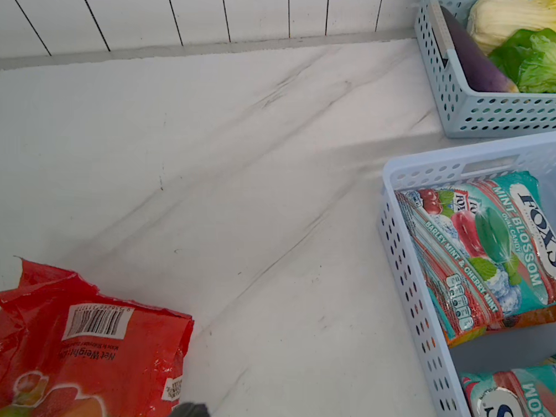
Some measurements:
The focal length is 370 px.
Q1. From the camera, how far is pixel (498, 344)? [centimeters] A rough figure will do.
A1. around 32 cm

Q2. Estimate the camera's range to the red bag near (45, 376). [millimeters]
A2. around 294 mm

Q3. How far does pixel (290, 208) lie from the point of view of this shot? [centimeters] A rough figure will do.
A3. around 39 cm

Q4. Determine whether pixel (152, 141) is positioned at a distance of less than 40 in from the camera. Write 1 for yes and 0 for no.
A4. 1

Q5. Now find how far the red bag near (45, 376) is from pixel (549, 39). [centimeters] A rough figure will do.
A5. around 55 cm

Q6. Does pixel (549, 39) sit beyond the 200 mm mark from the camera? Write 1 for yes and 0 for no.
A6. 1

